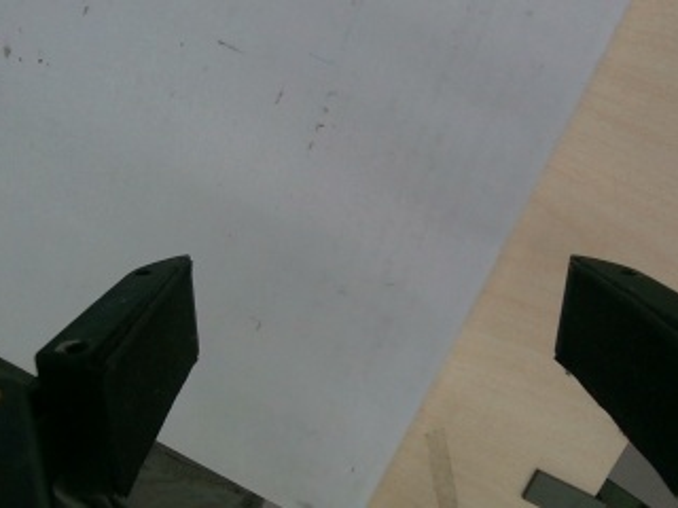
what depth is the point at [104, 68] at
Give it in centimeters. roughly 26.6 cm
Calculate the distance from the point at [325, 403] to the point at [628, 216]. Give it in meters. roughly 0.200 m
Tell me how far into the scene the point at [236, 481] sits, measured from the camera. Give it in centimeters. roughly 28.5 cm
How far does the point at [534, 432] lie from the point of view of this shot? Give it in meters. roughly 0.276 m
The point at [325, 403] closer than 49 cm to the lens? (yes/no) yes
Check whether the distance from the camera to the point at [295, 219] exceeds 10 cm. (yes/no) yes
